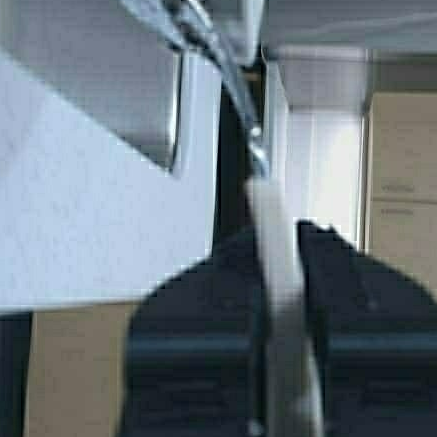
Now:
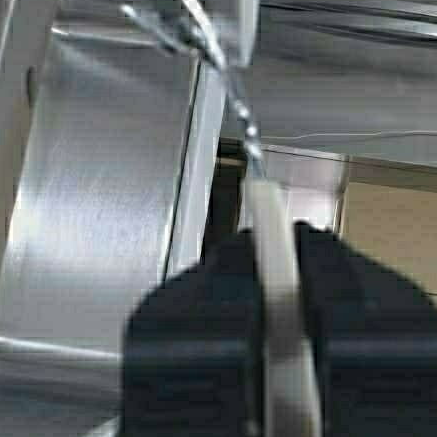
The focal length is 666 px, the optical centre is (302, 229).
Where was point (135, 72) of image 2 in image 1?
out of view
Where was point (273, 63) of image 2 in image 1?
out of view
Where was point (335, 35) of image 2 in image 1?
out of view
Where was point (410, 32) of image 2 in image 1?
out of view
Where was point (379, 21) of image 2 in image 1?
out of view
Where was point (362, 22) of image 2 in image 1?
out of view
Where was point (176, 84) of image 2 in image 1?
out of view
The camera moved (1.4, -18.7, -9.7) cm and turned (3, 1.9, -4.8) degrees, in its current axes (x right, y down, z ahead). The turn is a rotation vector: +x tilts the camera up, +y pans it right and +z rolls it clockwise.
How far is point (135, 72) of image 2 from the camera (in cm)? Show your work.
Same point in image 1: out of view, so can't triangulate
Estimated depth ~ 70.0 cm
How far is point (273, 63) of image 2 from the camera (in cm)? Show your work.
Same point in image 1: out of view, so can't triangulate
Estimated depth ~ 183.6 cm
